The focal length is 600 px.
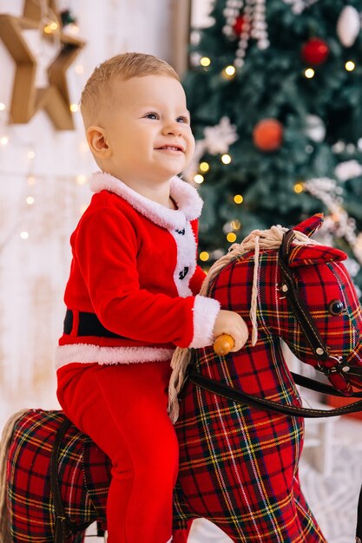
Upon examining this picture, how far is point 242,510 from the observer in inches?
39.7

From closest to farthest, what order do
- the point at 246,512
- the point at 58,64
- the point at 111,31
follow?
the point at 246,512, the point at 58,64, the point at 111,31

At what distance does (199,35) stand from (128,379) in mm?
2242

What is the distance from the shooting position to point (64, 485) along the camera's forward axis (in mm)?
1109

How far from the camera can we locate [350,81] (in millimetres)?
2578

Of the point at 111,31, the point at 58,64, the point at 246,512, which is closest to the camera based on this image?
the point at 246,512

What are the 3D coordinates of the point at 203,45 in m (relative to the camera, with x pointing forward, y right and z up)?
(2.78, 0.10, 1.05)

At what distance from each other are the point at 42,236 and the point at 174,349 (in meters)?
1.66

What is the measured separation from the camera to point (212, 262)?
2.81 metres

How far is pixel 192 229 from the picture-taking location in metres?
1.23

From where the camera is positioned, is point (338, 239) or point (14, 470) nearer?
point (14, 470)

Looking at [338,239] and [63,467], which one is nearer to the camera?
[63,467]

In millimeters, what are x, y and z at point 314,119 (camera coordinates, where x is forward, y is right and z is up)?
(2949, 659, 751)

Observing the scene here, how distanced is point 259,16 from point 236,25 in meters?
0.12

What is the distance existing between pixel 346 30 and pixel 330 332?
1.92m

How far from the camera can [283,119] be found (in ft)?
8.87

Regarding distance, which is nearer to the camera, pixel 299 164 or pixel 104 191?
pixel 104 191

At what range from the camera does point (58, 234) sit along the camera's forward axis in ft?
8.98

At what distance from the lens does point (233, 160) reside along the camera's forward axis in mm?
2680

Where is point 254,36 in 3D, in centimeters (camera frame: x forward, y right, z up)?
(261, 32, 102)

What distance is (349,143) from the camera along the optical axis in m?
2.78

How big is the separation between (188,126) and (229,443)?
574 millimetres

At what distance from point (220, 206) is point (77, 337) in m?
1.69
